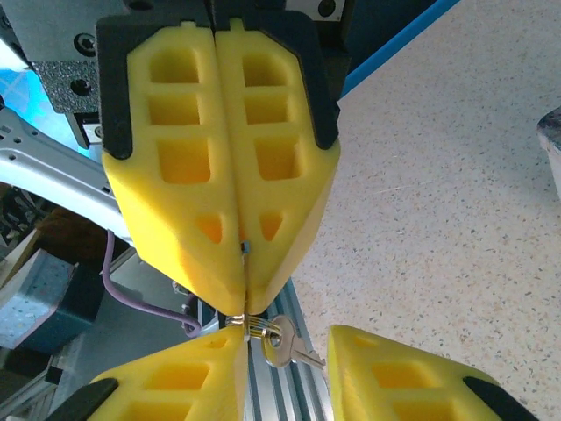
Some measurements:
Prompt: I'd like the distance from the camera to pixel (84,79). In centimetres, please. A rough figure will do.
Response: 11 cm

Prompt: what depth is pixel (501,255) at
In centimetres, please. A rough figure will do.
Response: 29 cm

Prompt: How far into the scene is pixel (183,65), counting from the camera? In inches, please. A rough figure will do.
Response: 3 in

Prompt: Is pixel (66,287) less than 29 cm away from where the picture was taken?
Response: no

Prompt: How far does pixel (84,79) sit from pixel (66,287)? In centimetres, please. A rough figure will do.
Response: 73 cm

